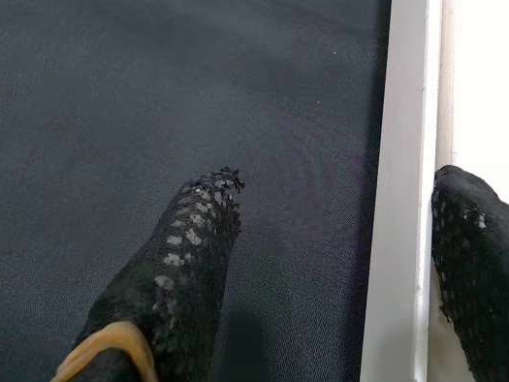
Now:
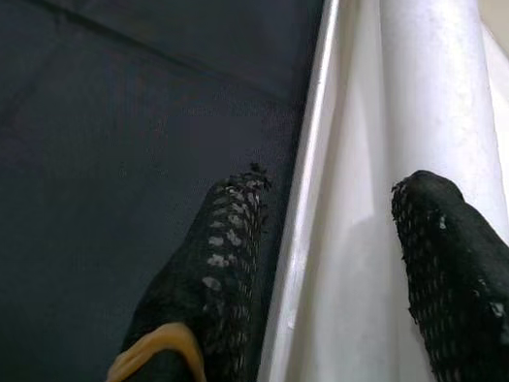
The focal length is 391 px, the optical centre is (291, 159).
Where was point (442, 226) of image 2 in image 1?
on the gripper
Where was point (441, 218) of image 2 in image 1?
on the gripper
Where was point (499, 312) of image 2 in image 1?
on the gripper
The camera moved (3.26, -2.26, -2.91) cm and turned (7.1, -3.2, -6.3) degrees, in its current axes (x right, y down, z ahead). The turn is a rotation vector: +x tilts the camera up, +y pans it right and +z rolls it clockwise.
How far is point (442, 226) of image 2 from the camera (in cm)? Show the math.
In image 1: it moves with the camera, so can't triangulate
Depth ≈ 7.1 cm
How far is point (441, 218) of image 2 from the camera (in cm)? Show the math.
In image 1: it moves with the camera, so can't triangulate
Depth ≈ 7.2 cm
